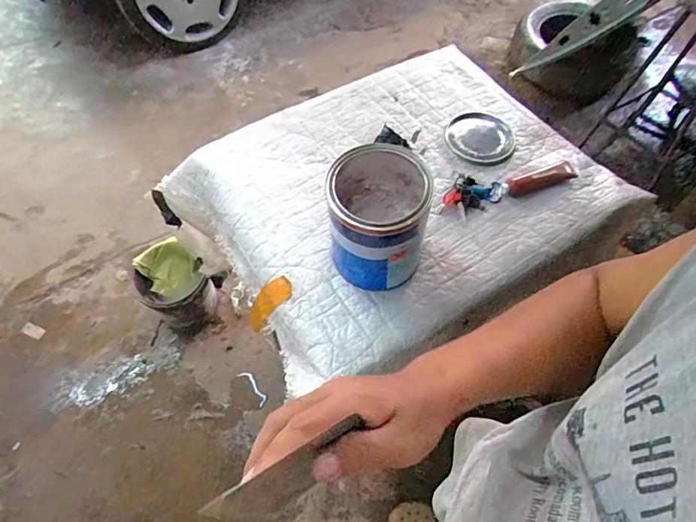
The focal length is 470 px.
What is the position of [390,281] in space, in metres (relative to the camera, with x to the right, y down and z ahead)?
(0.075, 0.036, 0.826)

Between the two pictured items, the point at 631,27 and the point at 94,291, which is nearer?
the point at 94,291

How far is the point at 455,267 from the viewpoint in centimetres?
86.6

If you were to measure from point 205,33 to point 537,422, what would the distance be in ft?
8.352

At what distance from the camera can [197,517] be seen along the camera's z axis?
4.448 ft

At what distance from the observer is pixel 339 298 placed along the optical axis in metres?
0.842

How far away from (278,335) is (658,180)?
1.463 metres

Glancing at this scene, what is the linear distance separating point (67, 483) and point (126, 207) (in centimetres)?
102.4

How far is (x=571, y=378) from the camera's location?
17.96 inches

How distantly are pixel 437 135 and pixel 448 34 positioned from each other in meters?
1.906

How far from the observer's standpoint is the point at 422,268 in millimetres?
868

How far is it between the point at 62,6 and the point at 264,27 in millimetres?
967

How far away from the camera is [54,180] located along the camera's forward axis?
1981 mm

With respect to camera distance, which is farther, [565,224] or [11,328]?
[11,328]

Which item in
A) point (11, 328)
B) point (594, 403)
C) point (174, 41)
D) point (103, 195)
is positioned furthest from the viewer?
point (174, 41)

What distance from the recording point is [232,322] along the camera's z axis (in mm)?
1652

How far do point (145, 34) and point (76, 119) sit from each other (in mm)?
594

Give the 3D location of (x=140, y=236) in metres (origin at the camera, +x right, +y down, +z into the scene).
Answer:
(-0.811, -0.095, 1.825)

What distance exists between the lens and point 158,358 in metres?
1.540

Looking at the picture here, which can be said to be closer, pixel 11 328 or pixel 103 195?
pixel 11 328

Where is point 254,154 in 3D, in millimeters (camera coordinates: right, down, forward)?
(-204, -232, 1021)

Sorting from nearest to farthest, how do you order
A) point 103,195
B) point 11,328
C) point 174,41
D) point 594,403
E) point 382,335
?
point 594,403 → point 382,335 → point 11,328 → point 103,195 → point 174,41

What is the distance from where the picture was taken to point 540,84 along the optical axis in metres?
2.135
